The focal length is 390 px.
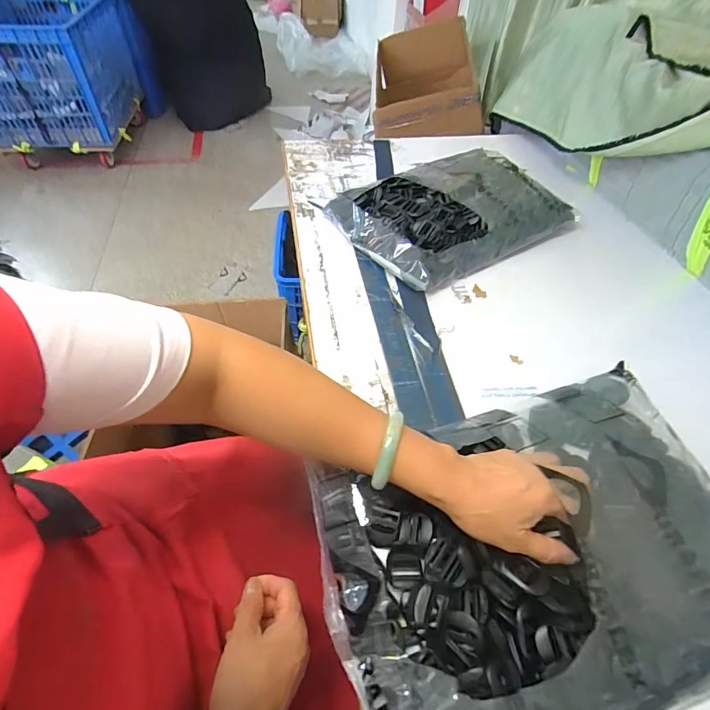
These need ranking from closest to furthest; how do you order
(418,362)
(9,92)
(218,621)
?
(218,621) → (418,362) → (9,92)

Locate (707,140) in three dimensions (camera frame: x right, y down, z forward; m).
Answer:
(0.519, -0.315, 0.576)

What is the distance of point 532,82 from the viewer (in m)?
0.925

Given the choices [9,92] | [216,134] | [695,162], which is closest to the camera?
[695,162]

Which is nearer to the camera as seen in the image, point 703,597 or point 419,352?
point 703,597

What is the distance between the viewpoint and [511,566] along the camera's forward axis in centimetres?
32.8

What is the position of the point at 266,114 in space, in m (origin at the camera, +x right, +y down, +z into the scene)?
(-0.544, -1.480, 2.412)

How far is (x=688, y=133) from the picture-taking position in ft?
1.931

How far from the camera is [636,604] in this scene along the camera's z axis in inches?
12.22

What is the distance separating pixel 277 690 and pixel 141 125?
285.8 cm

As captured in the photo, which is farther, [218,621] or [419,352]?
[419,352]

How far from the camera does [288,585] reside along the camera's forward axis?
36.1 cm

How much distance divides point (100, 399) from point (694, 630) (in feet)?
1.510

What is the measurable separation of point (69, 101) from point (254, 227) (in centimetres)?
100.2

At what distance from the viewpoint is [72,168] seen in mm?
2001

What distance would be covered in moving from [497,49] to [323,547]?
5.616 feet

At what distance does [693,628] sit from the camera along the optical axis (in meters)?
0.301

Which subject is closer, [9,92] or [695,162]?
[695,162]

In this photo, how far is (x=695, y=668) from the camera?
291mm

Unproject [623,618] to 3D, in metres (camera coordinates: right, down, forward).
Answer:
(0.202, 0.198, 0.294)

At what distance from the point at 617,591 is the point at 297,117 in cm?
277.3

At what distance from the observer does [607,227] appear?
32.34 inches

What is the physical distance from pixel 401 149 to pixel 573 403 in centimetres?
71.6
